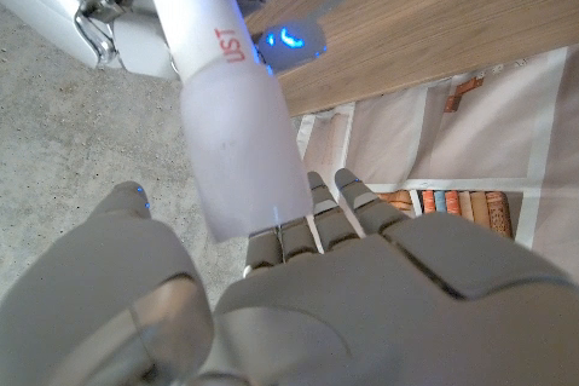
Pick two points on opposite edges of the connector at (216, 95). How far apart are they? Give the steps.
Physical size ≈ 3.1 cm
Edges: (181, 104), (277, 81)
Size in the image = √((277 − 181)² + (104 − 81)²) = 99 px
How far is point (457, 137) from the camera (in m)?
0.470
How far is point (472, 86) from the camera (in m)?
0.472
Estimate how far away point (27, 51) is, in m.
0.572
